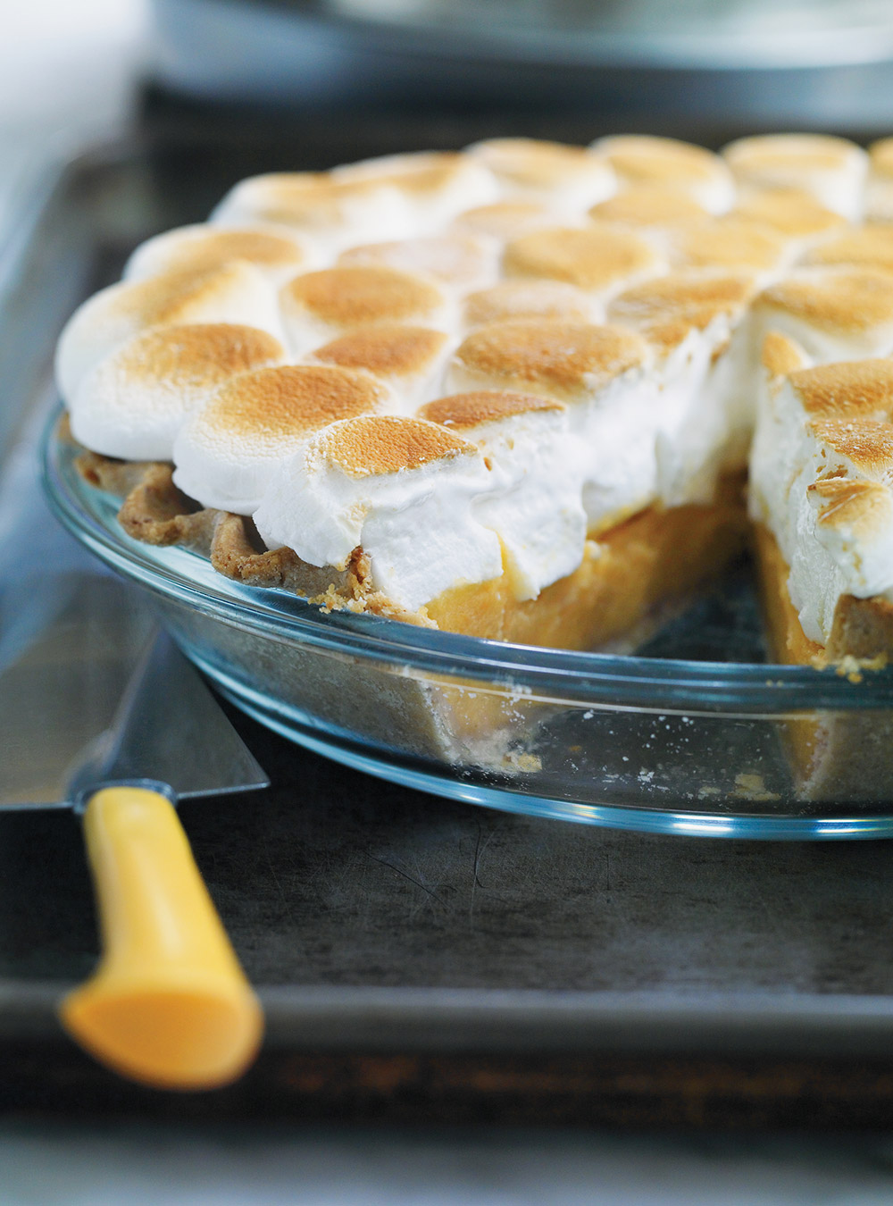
- how wide the yellow plastic handle is in cm? Just the number.
= 3.1
- Distance of the yellow plastic handle from the lens in cm? Just the number.
= 33.7
